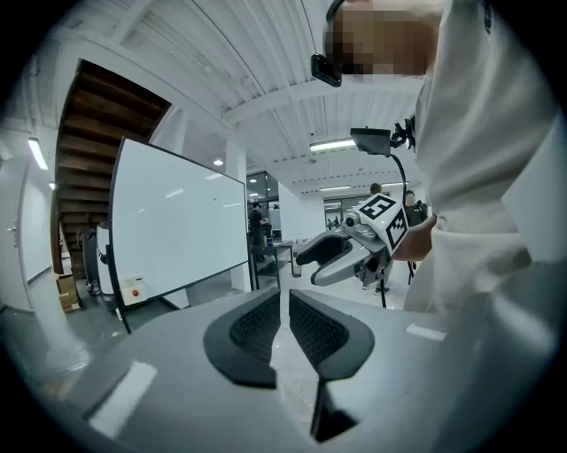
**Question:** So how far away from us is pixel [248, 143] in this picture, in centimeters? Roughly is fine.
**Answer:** 216 centimeters, roughly.

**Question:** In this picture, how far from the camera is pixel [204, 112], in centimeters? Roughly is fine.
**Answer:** It's about 120 centimeters away.

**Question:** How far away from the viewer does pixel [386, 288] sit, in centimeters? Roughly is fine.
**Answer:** I'd estimate 181 centimeters.

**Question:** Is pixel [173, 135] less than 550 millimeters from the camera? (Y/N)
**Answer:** N.

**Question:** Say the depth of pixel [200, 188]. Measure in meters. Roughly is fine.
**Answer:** Looks like 0.90 meters.

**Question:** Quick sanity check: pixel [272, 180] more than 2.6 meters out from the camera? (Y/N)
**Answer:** Y.

